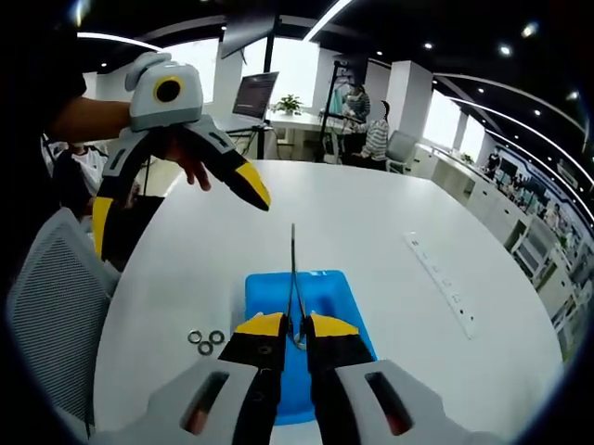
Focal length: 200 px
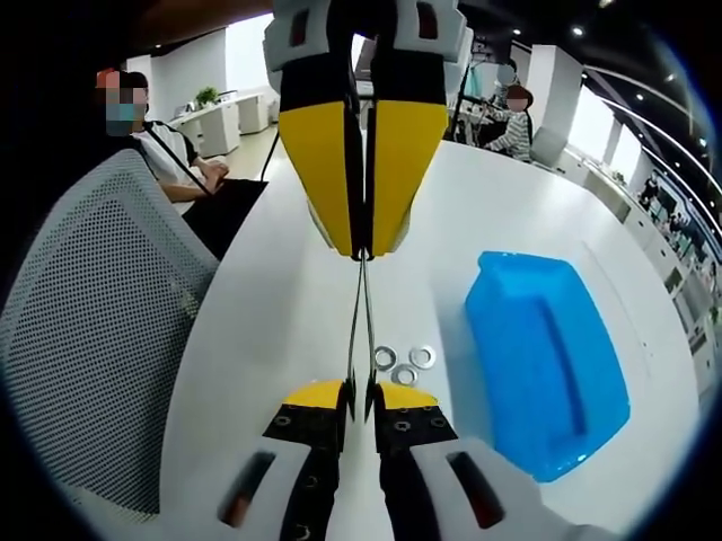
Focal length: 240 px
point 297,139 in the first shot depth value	272 centimeters.
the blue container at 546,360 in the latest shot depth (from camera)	16 centimeters.
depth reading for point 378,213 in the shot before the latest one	49 centimeters.
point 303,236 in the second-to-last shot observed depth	37 centimeters.
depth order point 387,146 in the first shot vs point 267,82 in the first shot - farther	Point 387,146 in the first shot.
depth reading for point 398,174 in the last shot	6 centimeters.
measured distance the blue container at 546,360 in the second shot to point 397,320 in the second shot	14 centimeters.
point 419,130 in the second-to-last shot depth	329 centimeters.
